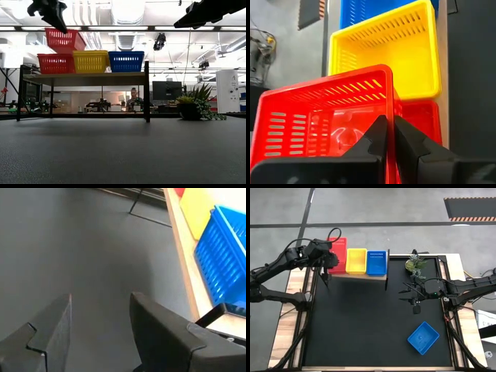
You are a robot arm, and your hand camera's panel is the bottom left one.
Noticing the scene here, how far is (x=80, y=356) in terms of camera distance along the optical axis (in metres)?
0.322

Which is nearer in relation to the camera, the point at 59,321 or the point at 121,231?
the point at 59,321

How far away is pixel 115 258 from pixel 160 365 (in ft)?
1.314

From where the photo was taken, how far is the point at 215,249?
0.273 meters

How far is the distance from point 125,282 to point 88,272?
0.070 meters

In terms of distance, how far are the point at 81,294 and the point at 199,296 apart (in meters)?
0.192

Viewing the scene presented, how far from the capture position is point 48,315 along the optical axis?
78 millimetres

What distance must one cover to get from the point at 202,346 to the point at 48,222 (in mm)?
453

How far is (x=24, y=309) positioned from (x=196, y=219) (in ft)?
0.889

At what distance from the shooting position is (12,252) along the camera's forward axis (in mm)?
379

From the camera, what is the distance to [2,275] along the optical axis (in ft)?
1.130

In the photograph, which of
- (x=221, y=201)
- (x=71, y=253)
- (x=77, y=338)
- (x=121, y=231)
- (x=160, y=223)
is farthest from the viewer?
(x=160, y=223)

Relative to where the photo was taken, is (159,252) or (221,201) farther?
(159,252)

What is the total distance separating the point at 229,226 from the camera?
0.829 feet

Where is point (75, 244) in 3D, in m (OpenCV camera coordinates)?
(-0.093, -0.071, 0.455)

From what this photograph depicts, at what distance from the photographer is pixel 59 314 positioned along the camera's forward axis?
0.260ft

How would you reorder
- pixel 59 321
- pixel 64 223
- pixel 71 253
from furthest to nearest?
1. pixel 64 223
2. pixel 71 253
3. pixel 59 321

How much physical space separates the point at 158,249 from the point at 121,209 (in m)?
0.143

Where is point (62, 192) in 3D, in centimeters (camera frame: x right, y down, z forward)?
(-14.8, -21.5, 55.0)

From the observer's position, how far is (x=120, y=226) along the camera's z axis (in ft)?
1.815

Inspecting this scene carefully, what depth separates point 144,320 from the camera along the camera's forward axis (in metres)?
0.093

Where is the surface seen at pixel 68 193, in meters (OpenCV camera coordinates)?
(-0.133, -0.213, 0.557)

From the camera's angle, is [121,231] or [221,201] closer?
[221,201]
